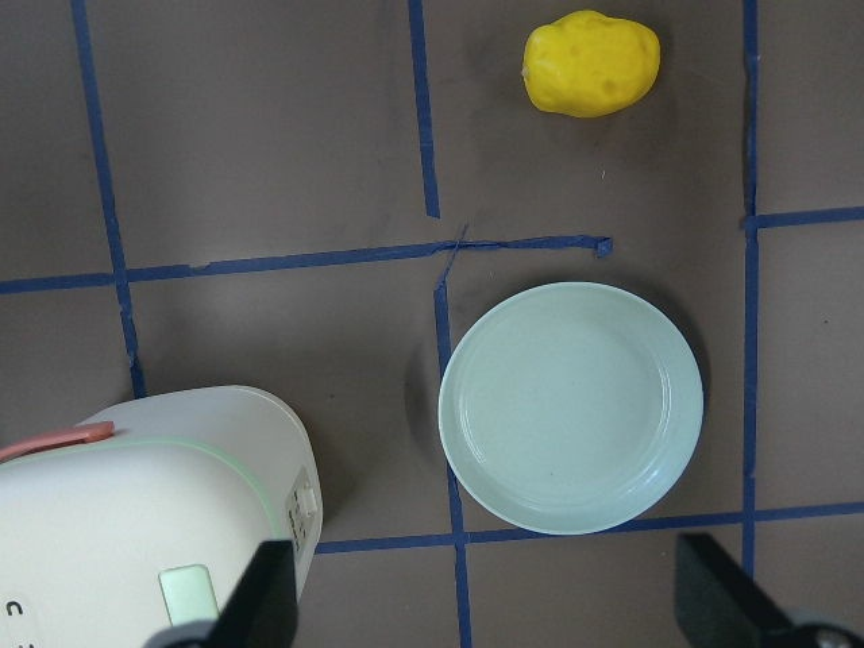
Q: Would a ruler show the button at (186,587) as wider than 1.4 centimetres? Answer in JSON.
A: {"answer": true}
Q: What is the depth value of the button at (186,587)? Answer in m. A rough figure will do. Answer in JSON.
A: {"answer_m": 0.32}
